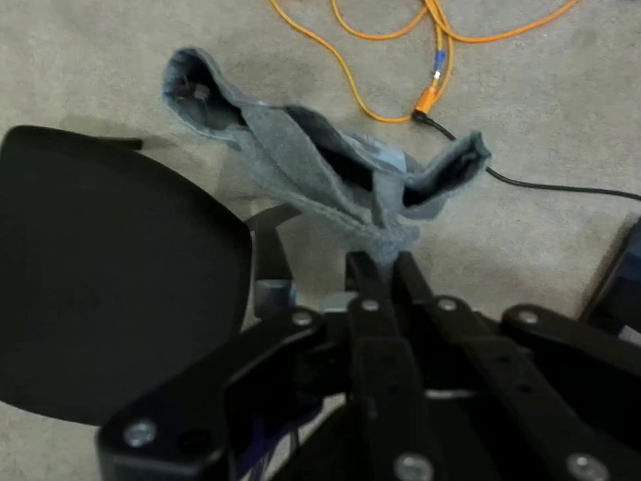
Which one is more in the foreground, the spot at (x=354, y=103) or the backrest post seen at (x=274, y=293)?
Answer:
That's the backrest post seen at (x=274, y=293).
